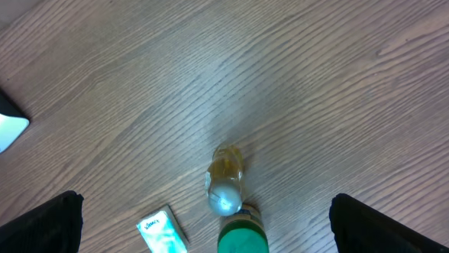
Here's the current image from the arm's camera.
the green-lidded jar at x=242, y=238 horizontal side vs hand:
right
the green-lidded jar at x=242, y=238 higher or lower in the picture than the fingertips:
lower
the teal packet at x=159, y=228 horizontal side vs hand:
left
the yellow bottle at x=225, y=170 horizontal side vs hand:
right
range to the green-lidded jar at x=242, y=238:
31 centimeters
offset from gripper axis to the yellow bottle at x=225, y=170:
1 centimeter right / 10 centimeters down
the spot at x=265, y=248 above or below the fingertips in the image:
below
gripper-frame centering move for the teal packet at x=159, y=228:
8 centimeters left, 24 centimeters down
